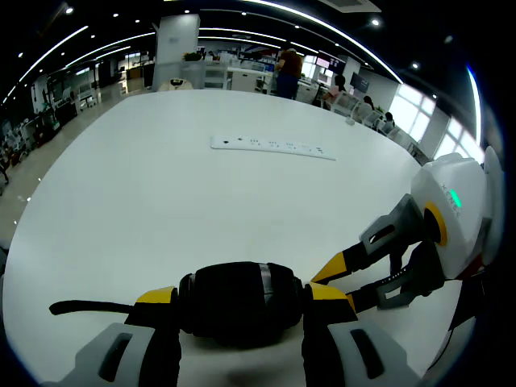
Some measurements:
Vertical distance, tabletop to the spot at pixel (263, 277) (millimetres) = 87
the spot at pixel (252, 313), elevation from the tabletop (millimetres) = 84
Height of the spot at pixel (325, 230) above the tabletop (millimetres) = 0
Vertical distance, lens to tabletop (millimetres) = 167
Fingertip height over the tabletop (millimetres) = 44
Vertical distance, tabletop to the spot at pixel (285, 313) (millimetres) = 79
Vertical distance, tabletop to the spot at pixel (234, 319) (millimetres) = 82
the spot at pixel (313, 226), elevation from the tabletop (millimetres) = 0
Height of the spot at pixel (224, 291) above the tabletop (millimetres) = 85
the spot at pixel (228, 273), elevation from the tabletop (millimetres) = 86
